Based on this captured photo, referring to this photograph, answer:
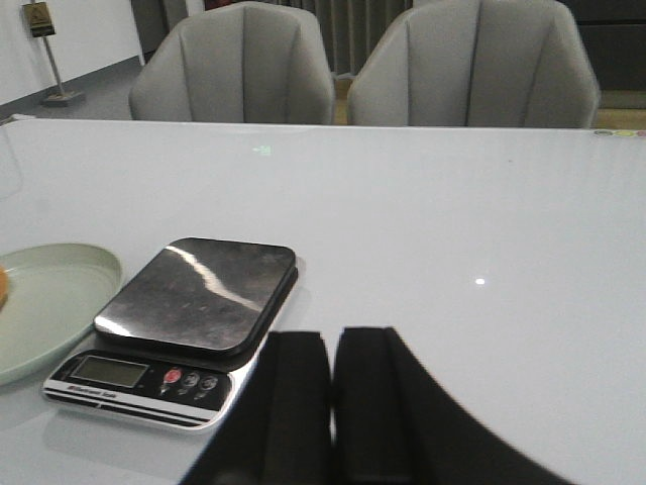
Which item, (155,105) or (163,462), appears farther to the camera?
(155,105)

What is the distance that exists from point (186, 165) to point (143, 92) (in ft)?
1.64

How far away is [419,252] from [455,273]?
0.05m

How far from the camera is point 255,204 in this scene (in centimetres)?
64.7

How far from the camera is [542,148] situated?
0.74 meters

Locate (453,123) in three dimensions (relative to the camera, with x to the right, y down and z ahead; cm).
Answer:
(30.3, -24.2, 113.0)

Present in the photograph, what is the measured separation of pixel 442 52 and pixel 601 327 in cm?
83.1

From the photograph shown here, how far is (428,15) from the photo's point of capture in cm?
108.7

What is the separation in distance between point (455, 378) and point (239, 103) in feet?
3.39

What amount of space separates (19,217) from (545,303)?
64.2cm

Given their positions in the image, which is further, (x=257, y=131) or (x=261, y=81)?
(x=261, y=81)

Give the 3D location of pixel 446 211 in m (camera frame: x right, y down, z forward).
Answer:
(0.151, -0.023, 0.595)

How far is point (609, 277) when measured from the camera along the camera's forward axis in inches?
18.29

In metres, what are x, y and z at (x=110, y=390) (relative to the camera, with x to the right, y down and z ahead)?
(-0.149, 0.114, 0.357)

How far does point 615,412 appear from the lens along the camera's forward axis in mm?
338

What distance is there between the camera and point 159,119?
1.21 meters

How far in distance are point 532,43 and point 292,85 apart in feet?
1.69

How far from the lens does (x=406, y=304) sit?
1.475 ft

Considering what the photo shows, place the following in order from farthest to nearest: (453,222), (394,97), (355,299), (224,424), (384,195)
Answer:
(394,97)
(384,195)
(453,222)
(355,299)
(224,424)

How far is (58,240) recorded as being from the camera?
60.1cm

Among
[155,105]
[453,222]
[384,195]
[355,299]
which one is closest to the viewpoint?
[355,299]

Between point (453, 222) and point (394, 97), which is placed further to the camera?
point (394, 97)

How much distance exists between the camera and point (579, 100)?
36.37 inches
